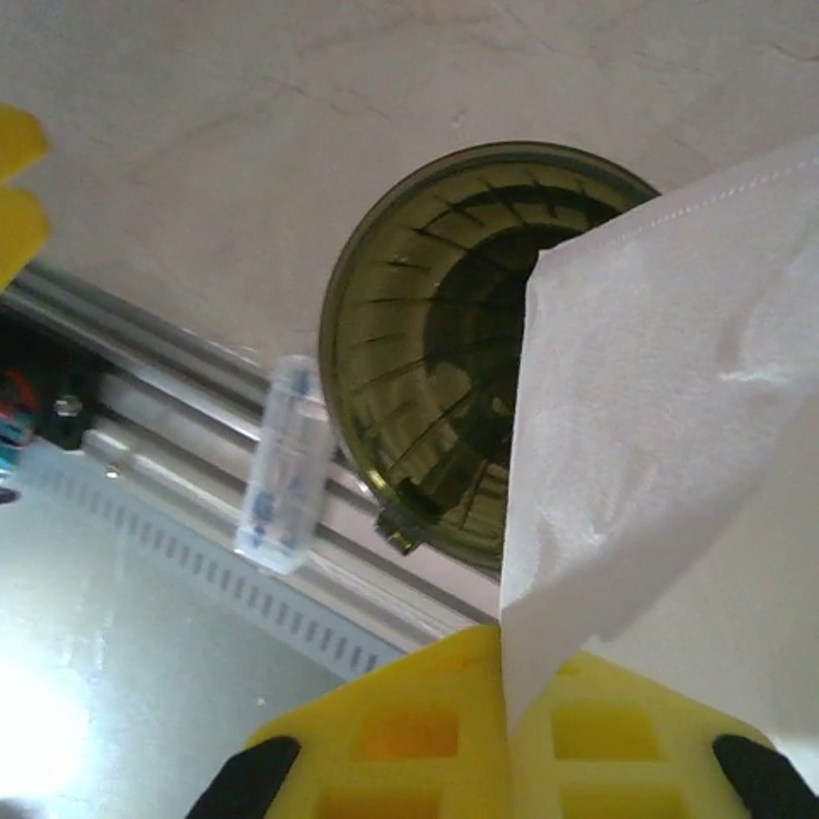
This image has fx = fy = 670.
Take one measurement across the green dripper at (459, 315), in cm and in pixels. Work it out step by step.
Real size ~ 10.5 cm
Edge pixels: (378, 510), (533, 141)
Apparent size = sqrt((533 - 378)**2 + (510 - 141)**2) = 400 px
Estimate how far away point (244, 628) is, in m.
0.435
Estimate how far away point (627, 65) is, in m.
0.299
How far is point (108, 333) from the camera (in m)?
0.419
